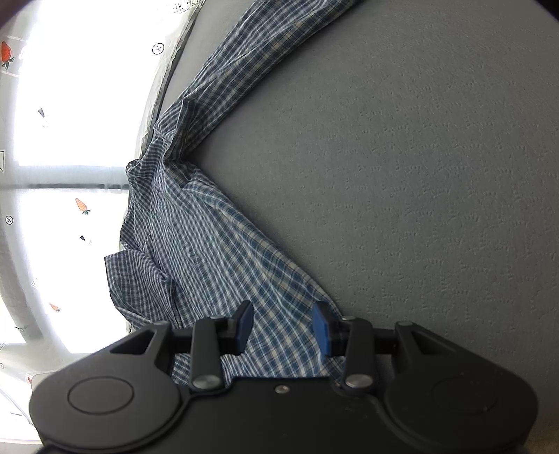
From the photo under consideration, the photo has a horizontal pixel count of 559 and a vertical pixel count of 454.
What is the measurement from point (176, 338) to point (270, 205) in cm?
12.2

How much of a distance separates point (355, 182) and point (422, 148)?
1.62 inches

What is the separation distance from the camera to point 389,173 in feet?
0.385

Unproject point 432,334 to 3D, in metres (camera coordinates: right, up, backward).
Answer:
(0.048, -0.030, -0.072)

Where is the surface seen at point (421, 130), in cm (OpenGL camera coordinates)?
(6.4, 5.3, -10.2)

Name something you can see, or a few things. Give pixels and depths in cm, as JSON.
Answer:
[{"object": "grey textured table", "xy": [419, 175], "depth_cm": 10.6}]

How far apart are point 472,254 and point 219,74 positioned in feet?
0.738

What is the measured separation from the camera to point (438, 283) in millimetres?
100

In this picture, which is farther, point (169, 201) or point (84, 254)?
point (84, 254)

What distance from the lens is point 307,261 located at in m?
0.160

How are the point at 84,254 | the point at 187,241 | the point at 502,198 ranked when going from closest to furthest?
the point at 502,198
the point at 187,241
the point at 84,254

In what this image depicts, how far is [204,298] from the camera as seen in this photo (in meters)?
0.273

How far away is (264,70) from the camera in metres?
0.173

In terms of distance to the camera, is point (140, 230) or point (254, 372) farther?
point (140, 230)

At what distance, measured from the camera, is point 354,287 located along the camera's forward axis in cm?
13.5

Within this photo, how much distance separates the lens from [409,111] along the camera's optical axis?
0.346ft

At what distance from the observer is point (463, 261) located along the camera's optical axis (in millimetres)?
92

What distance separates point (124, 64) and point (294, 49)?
442 mm
